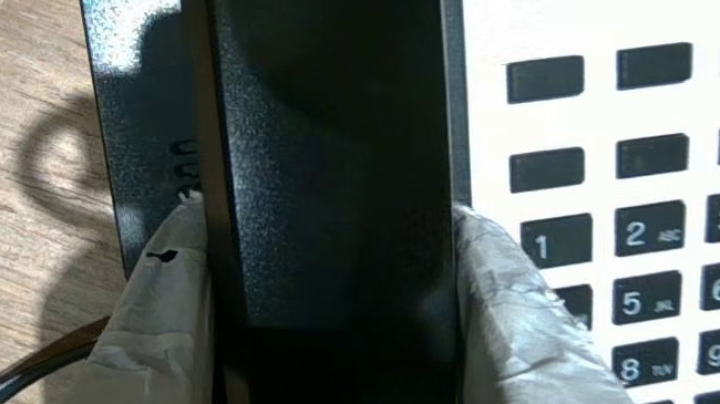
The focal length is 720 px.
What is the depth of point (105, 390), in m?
0.070
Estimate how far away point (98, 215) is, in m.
0.190
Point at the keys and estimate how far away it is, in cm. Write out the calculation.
Pixel: (660, 241)
Opposite edges: (614, 233), (684, 223)
Size in the image = sqrt((684 - 614)^2 + (233 - 223)^2) = 71 px
Actual size: about 1.5 cm
Distance from the camera = focal length * actual size / size in the image = 720 * 1.5 / 71 = 15.2 cm
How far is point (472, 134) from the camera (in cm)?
14.6
